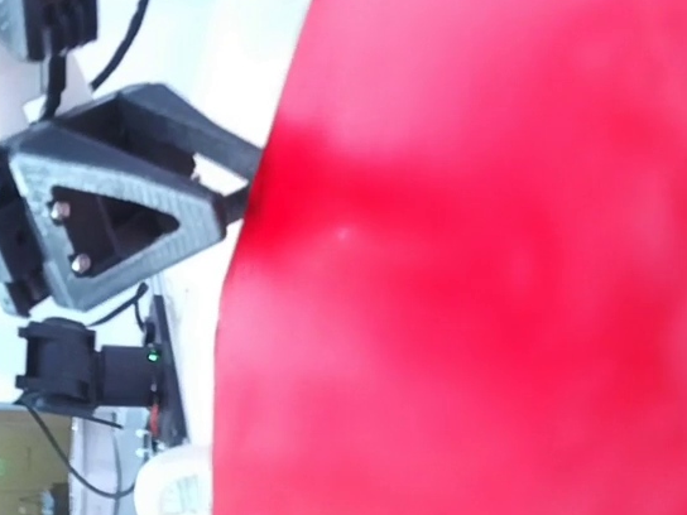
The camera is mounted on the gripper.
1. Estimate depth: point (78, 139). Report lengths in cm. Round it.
21 cm.
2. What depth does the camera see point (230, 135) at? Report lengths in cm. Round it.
22 cm.
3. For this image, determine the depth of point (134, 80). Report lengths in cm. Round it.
66 cm.
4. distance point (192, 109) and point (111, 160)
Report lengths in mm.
49 mm.
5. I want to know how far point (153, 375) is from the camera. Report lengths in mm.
614 mm.
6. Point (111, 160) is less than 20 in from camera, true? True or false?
True.
